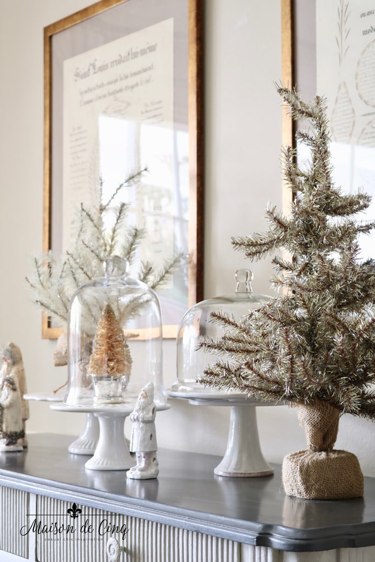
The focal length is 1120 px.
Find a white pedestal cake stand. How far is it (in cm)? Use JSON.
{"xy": [109, 435], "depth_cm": 194.4}
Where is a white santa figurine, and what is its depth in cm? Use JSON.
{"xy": [144, 436], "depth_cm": 181.4}
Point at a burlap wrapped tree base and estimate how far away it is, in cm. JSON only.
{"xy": [321, 459], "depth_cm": 163.5}
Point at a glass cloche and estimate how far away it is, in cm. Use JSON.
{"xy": [113, 340], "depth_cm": 202.1}
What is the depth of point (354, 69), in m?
1.923
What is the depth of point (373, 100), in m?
1.889
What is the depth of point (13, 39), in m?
2.848
